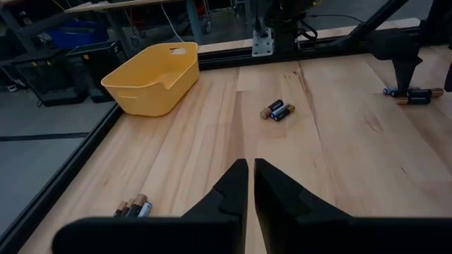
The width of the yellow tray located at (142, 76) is 216mm.
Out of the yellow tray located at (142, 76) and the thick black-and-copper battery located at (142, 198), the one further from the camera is the yellow tray.
